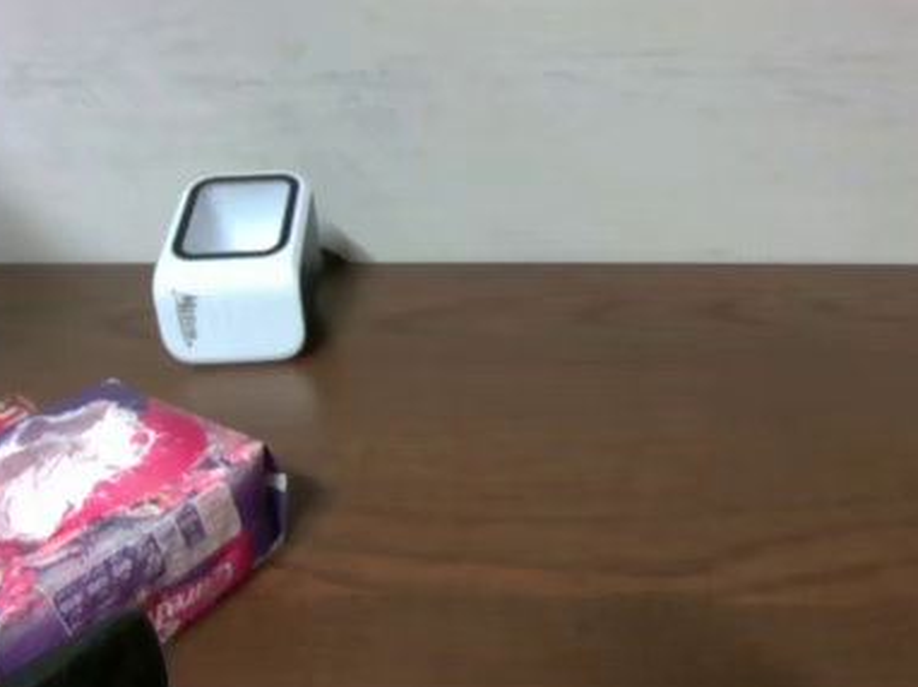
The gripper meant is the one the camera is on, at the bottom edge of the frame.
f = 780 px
Prompt: The snack at pixel (106, 510) is on the left or the right of the end effector?
Response: left

Prompt: Along the approach direction, how far must the gripper still advance to reach the snack at pixel (106, 510)? (Unit: inches)
Response: 6.5 in

